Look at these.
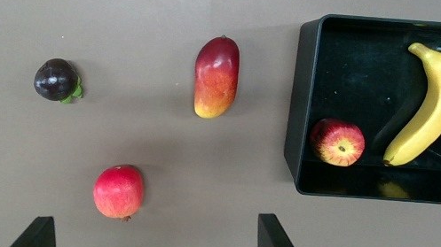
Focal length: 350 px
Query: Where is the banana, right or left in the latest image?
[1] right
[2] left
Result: 1
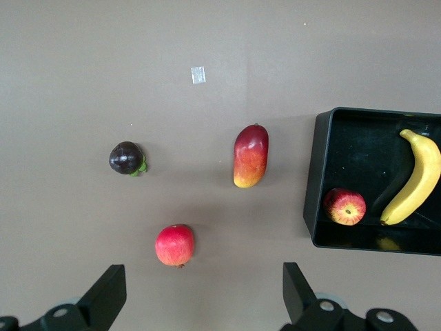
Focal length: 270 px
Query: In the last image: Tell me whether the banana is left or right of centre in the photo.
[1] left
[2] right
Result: 2
